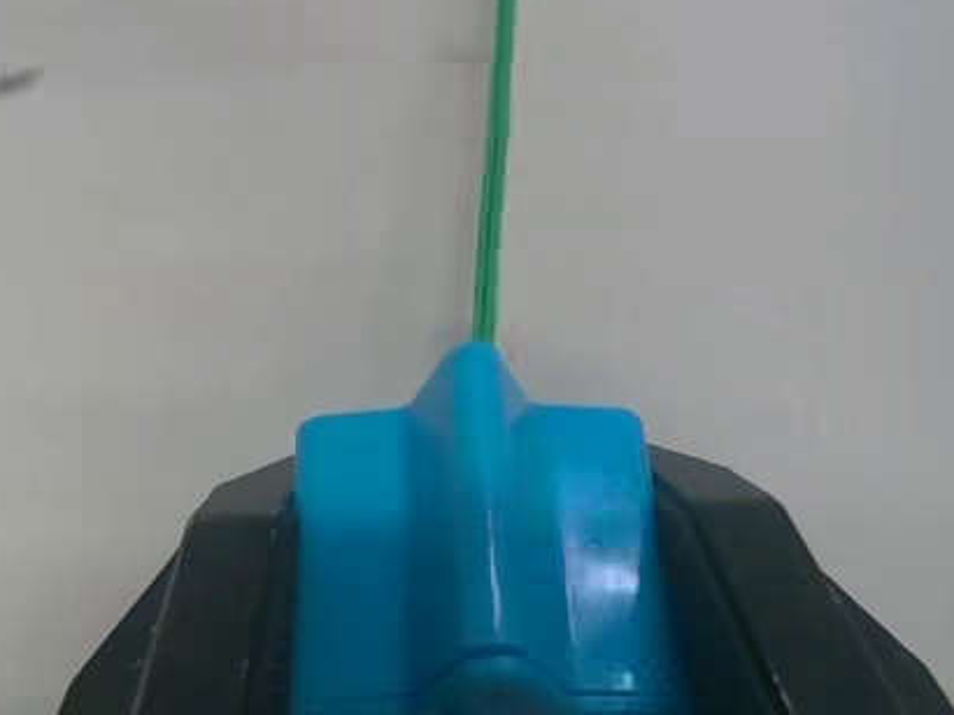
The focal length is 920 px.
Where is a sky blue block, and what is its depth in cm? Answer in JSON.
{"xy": [480, 590], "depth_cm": 6.8}
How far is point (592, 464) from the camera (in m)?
0.078
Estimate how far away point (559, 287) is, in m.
0.106
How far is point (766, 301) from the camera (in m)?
0.106
